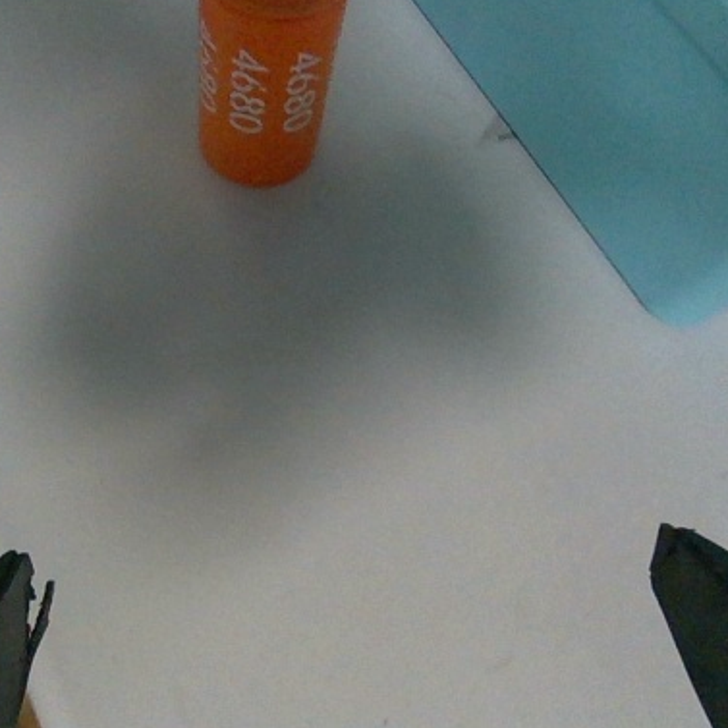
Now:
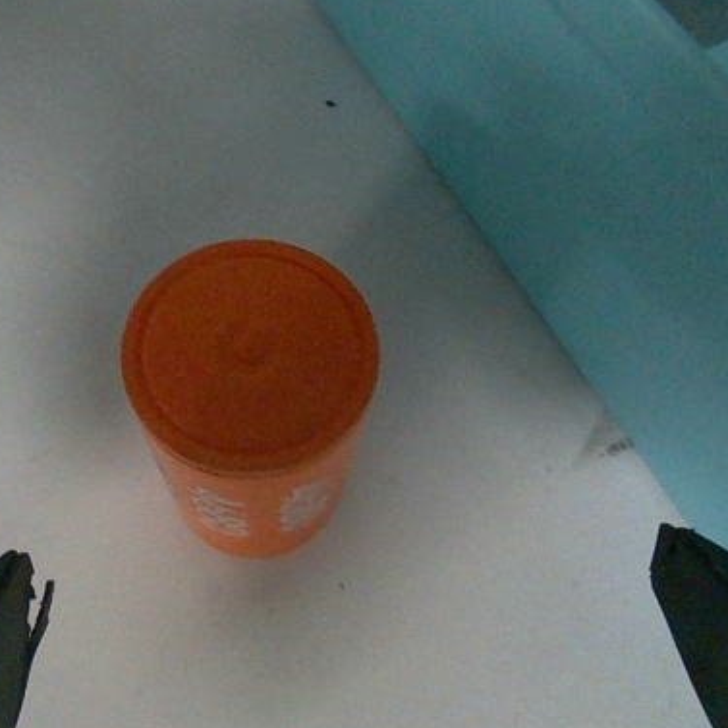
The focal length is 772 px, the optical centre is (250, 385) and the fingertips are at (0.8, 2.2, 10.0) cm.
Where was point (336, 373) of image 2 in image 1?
out of view
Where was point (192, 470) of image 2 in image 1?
[241, 20]
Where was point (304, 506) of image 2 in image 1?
[300, 97]
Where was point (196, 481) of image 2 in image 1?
[239, 41]
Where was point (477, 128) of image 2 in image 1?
out of view
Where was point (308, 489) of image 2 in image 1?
[306, 67]
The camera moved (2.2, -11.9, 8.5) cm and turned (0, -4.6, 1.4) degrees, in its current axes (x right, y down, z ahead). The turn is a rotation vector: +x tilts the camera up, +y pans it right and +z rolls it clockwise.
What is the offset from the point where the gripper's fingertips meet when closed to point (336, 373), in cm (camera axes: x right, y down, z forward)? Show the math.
In image 1: out of view, so can't triangulate
Depth by eye ≈ 13.4 cm
Right of the camera = (x − centre x) × depth ÷ focal length = (336 − 250) × 13.4 ÷ 772 = 1.5 cm
Down from the camera = (y − centre y) × depth ÷ focal length = (373 − 385) × 13.4 ÷ 772 = -0.2 cm
From the fingertips = (right, down, depth) − fingertips = (1.5, -0.2, 13.4) − (0.8, 2.2, 10.0) = (0.7, -2.4, 3.4) cm
Between the fingers? no
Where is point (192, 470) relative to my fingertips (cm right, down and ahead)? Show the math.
In image 1: (241, 20)
Lens distortion: small
Without the rotation = (241, 20) rotated by (0, 4.6, -1.4) degrees = (294, 19)
Disparity in y = 19 − 470 = -451 px
Pixels from centre = 19 − 385 = -366 px
Depth = (focal length × move down − pixels from centre × move ahead) ÷ disparity = (772 × (-11.9) − (-366) × 8.5) ÷ (-451) = (-9186.8 − (-3111)) ÷ (-451) = -6075.8 ÷ (-451) = 13.5 cm
Right of the camera = (x − centre x) × depth ÷ focal length = (192 − 250) × 13.5 ÷ 772 = -1.0 cm
Down from the camera = (y − centre y) × depth ÷ focal length = (470 − 385) × 13.5 ÷ 772 = 1.5 cm
From the fingertips = (right, down, depth) − fingertips = (-1.0, 1.5, 13.5) − (0.8, 2.2, 10.0) = (-1.8, -0.7, 3.5) cm
Between the fingers? no
